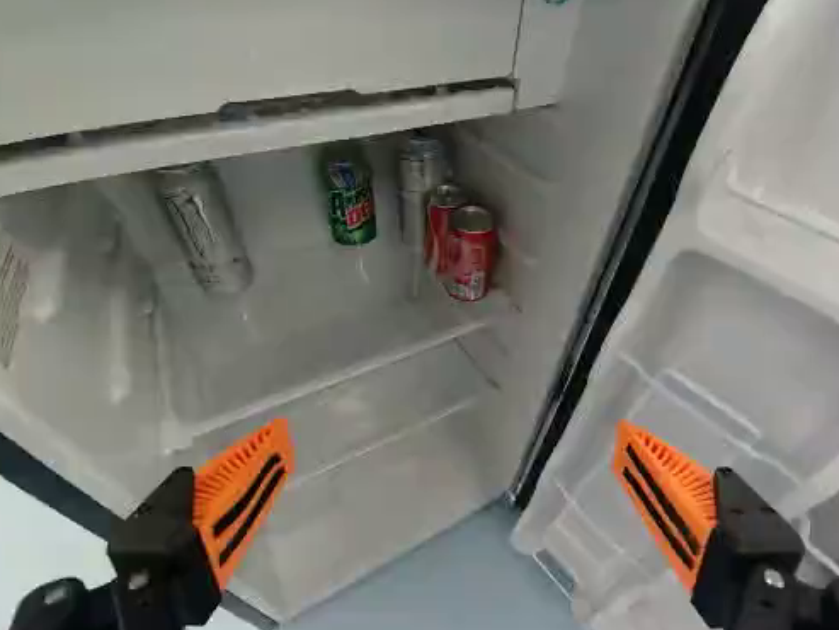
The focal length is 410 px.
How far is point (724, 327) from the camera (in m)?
0.294
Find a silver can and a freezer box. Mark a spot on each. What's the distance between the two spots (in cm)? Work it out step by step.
Silver can: pixel (203, 229), depth ≈ 43.0 cm
Freezer box: pixel (235, 17), depth ≈ 19.9 cm
Difference across the image ≈ 16.4 cm
Depth difference = 43.0 - 19.9 = 23.1 cm
Total distance = sqrt(difference across the image^2 + depth difference^2) = sqrt(16.4^2 + 23.1^2) = 28.3 cm
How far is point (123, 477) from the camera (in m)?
0.274
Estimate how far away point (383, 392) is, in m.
0.662
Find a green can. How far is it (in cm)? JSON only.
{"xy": [349, 201], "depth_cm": 52.6}
